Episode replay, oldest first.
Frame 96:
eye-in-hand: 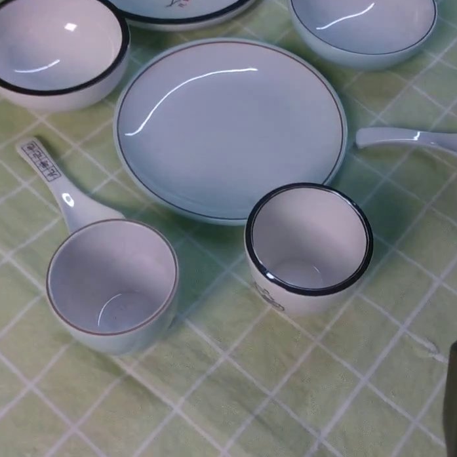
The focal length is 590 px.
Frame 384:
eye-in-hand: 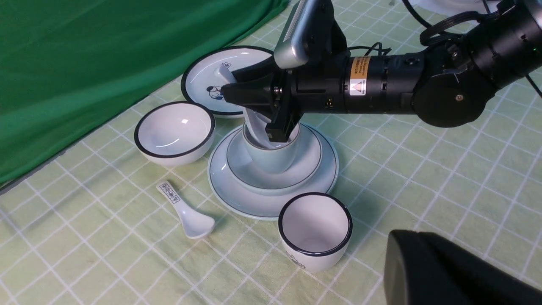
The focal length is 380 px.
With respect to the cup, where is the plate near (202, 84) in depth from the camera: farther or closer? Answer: Farther.
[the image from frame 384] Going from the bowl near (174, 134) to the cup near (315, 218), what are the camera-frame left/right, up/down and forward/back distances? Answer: Right 19.6 cm, down 10.6 cm and back 13.2 cm.
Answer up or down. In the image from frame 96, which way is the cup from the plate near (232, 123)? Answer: Down.
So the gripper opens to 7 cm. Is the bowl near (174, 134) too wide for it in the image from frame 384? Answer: Yes.
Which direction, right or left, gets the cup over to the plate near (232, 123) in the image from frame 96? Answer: Left.
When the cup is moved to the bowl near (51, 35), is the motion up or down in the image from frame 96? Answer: Up.
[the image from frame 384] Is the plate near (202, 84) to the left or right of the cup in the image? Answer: Left.
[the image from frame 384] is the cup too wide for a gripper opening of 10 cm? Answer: No.
